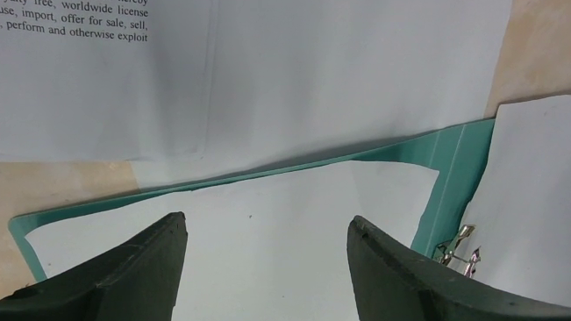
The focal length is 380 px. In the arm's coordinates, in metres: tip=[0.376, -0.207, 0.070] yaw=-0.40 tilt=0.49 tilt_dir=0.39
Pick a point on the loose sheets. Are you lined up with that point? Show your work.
Loose sheets: pixel (60, 72)
Where the gripper would land: (227, 166)
Gap right in the picture: about -0.063 m
Gap up in the picture: about 0.054 m
Picture right, in the arm's axes = (cos(yaw), sin(yaw)) = (cos(-0.40), sin(-0.40)) = (0.921, -0.389)
Picture up, in the arm's axes = (-sin(yaw), cos(yaw)) = (0.389, 0.921)
Move = gap right * picture right + gap up * picture up = -0.063 * (0.921, -0.389) + 0.054 * (0.389, 0.921) = (-0.037, 0.074) m
New position = tip + move = (0.376, -0.207) + (-0.037, 0.074) = (0.339, -0.133) m
Length of the move = sqrt((-0.037)^2 + 0.074^2) = 0.083 m
Lined up (within 0.02 m)? 0.083 >= 0.02, so no
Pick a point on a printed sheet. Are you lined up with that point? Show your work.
Printed sheet: pixel (262, 273)
Where the gripper would land: (227, 166)
Gap right in the picture: about 0.021 m
Gap up in the picture: about -0.082 m
Picture right, in the arm's axes = (cos(yaw), sin(yaw)) = (cos(-0.40), sin(-0.40)) = (0.921, -0.389)
Picture up, in the arm's axes = (-sin(yaw), cos(yaw)) = (0.389, 0.921)
Move = gap right * picture right + gap up * picture up = 0.021 * (0.921, -0.389) + (-0.082) * (0.389, 0.921) = (-0.013, -0.084) m
New position = tip + move = (0.376, -0.207) + (-0.013, -0.084) = (0.363, -0.291) m
Length of the move = sqrt((-0.013)^2 + (-0.084)^2) = 0.085 m
Lined up (within 0.02 m)? 0.085 >= 0.02, so no
